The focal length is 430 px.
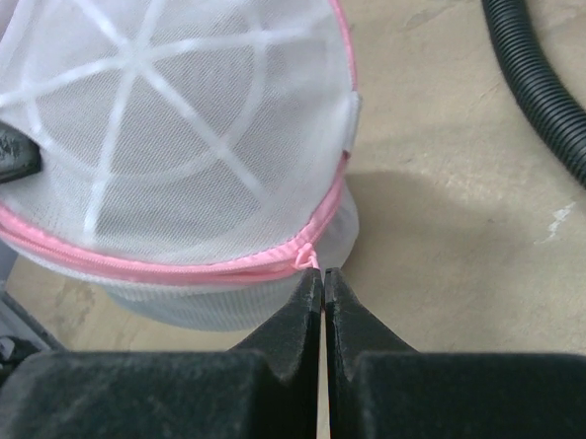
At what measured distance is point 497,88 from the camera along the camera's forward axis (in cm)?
26.2

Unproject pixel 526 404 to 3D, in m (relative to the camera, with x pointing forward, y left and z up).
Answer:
(0.030, -0.017, -0.014)

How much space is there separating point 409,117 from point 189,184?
19.2 cm

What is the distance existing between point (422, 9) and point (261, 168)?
0.790 feet

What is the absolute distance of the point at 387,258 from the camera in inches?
10.69

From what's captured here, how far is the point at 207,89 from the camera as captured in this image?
15.5cm

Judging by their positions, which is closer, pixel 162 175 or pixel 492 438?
pixel 492 438

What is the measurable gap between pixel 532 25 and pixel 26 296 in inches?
25.20

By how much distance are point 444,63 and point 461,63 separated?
0.044 feet

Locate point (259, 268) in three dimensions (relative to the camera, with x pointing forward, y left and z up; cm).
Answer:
(16.0, 1.2, -1.8)

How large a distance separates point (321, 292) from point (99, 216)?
90mm

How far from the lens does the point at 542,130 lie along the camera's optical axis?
8.65 inches

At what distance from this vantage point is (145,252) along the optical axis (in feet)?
0.527

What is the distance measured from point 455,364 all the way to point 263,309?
0.548 feet

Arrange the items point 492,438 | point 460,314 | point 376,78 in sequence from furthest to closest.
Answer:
point 376,78 → point 460,314 → point 492,438

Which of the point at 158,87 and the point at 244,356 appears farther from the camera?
the point at 158,87

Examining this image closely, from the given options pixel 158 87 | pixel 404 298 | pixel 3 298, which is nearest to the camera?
pixel 158 87

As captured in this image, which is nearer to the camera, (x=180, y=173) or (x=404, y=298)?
(x=180, y=173)

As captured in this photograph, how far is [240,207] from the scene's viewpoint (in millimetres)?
160

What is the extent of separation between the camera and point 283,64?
0.525ft

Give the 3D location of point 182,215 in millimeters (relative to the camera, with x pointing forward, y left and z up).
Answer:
(159, 40, 1)

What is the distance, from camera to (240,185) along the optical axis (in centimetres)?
15.9

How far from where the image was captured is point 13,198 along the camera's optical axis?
0.167 m
